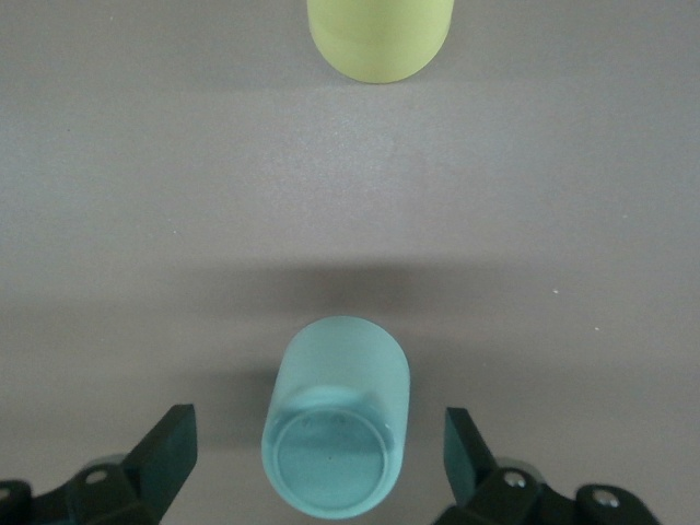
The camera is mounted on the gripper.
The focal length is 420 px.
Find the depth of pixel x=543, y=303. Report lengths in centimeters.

about 23.7 cm

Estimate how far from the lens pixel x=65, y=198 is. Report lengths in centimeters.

about 24.1 cm

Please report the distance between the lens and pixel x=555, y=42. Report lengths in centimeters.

about 22.2 cm

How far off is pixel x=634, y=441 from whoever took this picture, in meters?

about 0.243 m

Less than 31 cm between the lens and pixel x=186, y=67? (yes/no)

yes

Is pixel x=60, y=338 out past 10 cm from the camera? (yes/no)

yes

